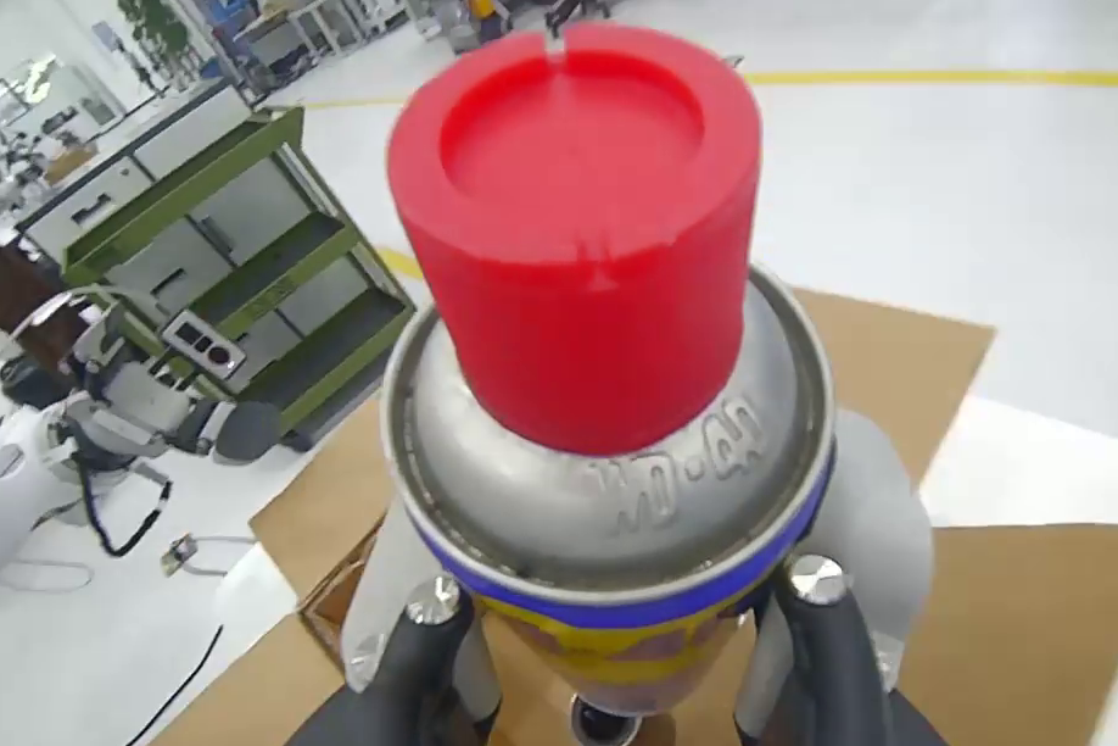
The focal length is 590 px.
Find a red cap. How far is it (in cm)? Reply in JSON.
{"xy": [577, 194], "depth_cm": 5.2}
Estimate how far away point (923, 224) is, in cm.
157.7
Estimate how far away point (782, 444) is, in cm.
7.6
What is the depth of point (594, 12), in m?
3.74
